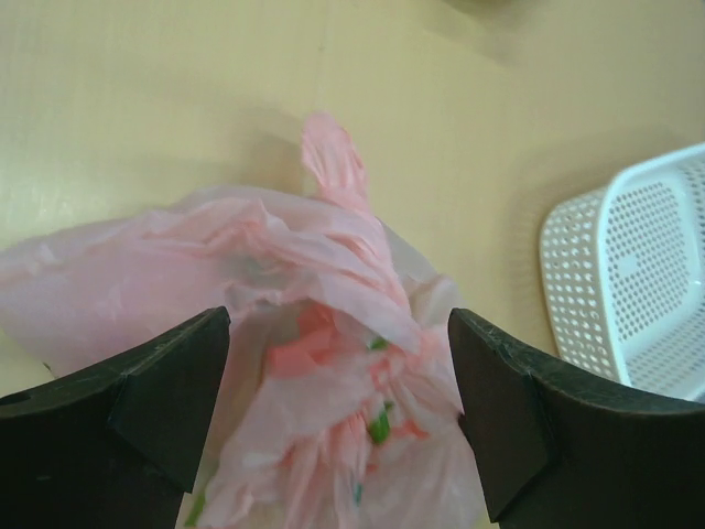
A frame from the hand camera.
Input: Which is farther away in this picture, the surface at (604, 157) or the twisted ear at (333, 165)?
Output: surface at (604, 157)
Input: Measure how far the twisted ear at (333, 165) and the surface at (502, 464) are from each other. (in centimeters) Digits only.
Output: 18
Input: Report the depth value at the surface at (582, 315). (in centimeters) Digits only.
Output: 39
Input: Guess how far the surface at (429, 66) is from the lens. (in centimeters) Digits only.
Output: 38
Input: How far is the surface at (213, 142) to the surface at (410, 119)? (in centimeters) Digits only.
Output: 17
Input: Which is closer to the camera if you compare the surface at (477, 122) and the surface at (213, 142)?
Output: surface at (213, 142)
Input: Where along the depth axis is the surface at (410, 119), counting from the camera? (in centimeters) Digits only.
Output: 37
